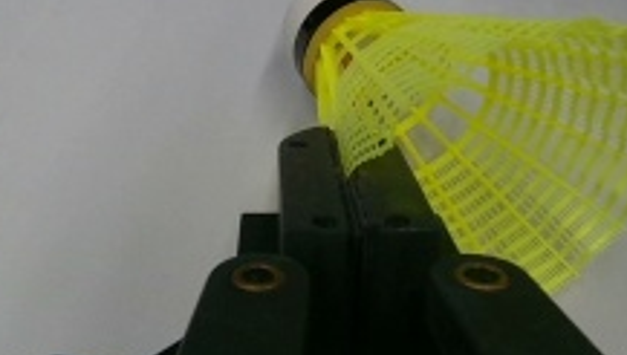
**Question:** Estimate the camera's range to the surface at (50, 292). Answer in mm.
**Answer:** 129 millimetres.

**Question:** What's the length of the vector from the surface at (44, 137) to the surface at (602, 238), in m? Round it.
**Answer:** 0.13 metres.

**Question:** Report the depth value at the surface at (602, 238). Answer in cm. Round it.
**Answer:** 12 centimetres.

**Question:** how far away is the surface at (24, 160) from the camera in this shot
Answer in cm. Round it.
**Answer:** 15 centimetres.

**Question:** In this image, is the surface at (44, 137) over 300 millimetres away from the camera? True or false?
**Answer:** False.

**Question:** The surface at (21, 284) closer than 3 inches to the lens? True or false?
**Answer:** False.

